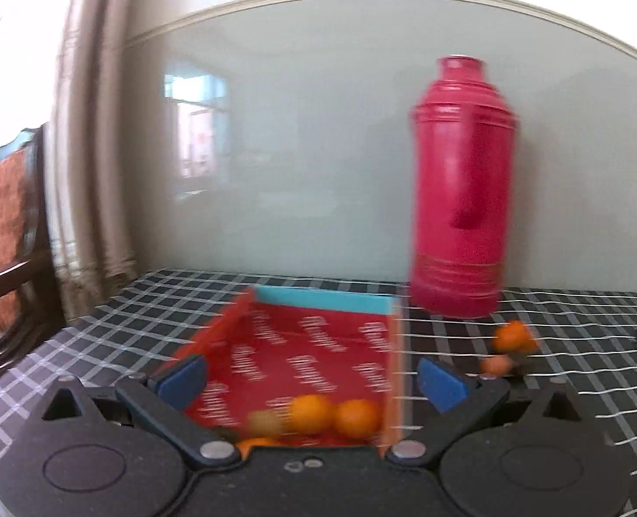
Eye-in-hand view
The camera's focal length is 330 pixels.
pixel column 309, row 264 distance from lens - 0.589m
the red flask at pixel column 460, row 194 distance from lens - 0.356m
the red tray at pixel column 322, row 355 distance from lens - 0.331m
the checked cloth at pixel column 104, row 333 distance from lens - 0.359m
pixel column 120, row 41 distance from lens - 0.468m
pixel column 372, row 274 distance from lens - 0.568m
